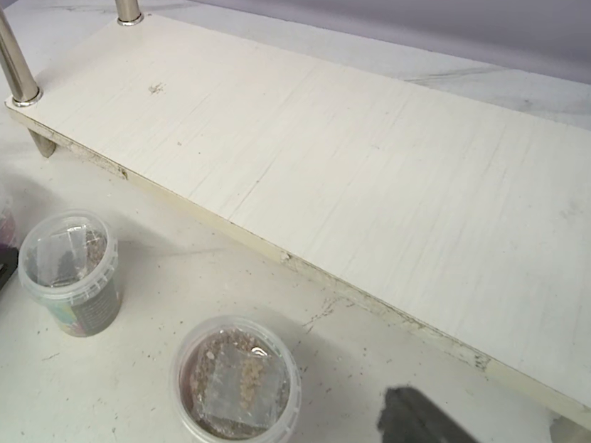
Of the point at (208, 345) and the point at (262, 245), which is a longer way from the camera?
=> the point at (262, 245)
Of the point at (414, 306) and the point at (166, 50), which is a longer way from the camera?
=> the point at (166, 50)
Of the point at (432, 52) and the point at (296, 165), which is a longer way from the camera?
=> the point at (432, 52)
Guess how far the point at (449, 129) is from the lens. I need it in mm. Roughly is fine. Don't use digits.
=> four hundred one millimetres
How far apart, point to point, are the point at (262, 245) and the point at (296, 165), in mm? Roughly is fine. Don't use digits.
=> seventy-one millimetres
